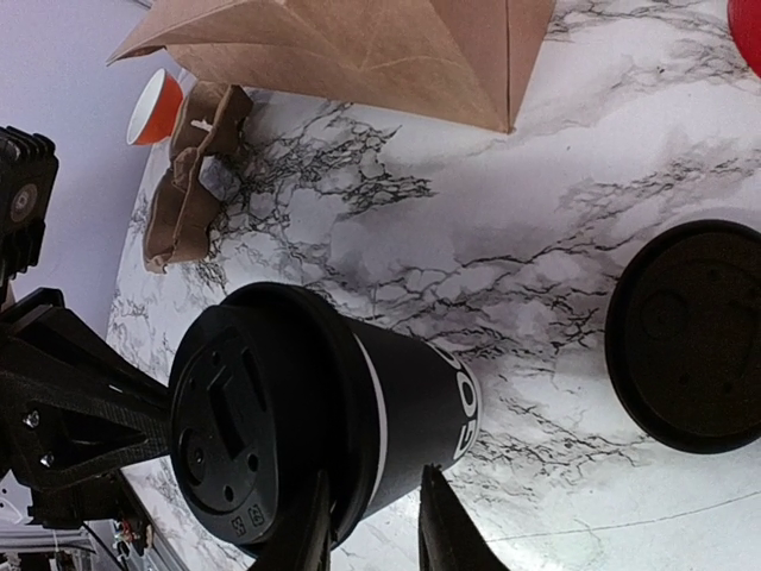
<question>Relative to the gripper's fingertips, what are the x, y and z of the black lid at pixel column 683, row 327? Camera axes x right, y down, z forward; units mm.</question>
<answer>(110, -36, 22)</answer>
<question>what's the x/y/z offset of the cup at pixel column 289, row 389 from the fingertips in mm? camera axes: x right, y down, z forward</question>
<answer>(-21, -25, 4)</answer>
